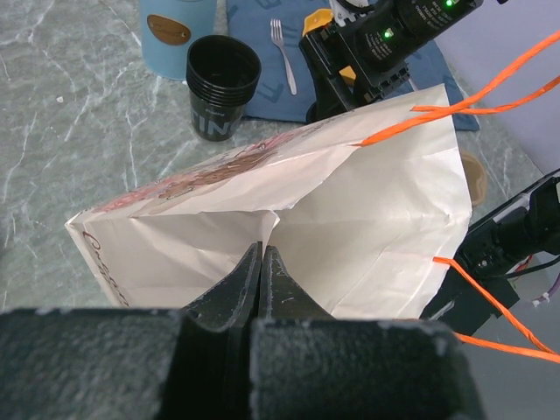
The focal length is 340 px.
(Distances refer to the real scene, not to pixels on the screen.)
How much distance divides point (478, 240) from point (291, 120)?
0.36 metres

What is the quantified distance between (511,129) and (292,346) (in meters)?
0.93

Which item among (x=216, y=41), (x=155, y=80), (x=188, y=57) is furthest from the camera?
(x=155, y=80)

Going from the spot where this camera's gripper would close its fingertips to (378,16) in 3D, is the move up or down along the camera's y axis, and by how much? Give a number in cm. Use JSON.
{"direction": "up", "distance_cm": 20.3}

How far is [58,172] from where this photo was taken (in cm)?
42.3

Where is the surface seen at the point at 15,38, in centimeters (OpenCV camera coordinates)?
(-37.5, -24.7, 48.3)

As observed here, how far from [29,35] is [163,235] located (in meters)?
0.51

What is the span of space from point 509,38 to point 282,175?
81.1cm

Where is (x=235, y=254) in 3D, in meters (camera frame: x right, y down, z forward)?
(-0.020, 0.020, 0.164)

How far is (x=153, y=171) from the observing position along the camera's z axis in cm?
46.0

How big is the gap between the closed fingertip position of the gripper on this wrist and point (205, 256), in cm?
3.8

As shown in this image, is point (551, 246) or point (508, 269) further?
point (508, 269)

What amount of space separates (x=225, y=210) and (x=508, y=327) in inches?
21.68

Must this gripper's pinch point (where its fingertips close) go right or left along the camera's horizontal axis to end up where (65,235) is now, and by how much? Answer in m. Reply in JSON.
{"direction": "left", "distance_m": 0.243}

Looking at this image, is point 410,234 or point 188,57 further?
point 188,57

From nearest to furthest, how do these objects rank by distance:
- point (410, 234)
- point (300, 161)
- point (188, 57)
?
point (300, 161), point (410, 234), point (188, 57)

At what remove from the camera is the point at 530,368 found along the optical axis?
0.50 metres

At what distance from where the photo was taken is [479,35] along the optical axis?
753 mm

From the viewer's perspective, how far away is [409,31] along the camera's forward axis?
12.22 inches

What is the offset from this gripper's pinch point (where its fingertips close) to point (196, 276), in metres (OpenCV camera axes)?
(-0.037, 0.016, 0.029)

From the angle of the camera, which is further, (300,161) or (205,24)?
(205,24)

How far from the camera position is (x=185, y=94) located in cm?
52.7

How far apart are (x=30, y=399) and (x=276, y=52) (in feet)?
2.17

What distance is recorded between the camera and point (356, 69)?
0.35m

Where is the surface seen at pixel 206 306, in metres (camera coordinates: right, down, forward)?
(-0.017, 0.022, 0.081)

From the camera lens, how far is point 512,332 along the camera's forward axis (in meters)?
0.51

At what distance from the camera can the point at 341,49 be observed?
0.35 meters
